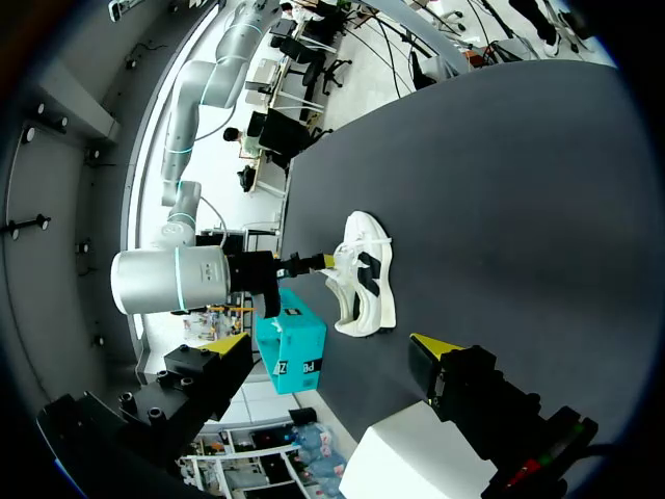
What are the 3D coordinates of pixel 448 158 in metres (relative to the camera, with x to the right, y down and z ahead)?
(0.223, -0.182, 0.343)

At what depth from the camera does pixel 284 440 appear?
7.052 ft

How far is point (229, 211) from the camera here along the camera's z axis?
3059 millimetres

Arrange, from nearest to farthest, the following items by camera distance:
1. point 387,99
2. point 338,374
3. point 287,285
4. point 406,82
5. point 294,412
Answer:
point 338,374 → point 287,285 → point 406,82 → point 387,99 → point 294,412

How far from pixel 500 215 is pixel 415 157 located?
23.0 cm

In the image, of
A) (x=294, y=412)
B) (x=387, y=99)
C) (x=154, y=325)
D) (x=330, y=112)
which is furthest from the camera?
(x=154, y=325)

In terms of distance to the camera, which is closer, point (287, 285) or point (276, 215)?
point (287, 285)

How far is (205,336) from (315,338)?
3.492m

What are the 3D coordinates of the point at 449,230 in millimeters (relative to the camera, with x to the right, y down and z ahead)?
(211, -44, 347)

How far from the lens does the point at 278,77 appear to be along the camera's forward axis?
2.389m

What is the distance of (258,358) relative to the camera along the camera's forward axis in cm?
360.4

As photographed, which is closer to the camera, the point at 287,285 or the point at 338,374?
the point at 338,374

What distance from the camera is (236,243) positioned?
2705 mm

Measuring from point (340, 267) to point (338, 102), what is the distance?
272.6cm

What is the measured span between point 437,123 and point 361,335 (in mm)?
470

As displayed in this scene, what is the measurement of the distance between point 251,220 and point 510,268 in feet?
11.194

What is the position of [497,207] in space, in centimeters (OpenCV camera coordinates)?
(26.0, -7.4, 26.4)

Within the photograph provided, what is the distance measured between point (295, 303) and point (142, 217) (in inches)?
128.36

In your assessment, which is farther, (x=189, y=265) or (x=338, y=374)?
(x=338, y=374)

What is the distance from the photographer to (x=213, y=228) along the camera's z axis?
2987mm

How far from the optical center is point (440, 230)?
0.364m

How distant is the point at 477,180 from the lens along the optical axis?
0.964 feet

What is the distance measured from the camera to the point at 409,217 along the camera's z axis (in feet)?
1.416
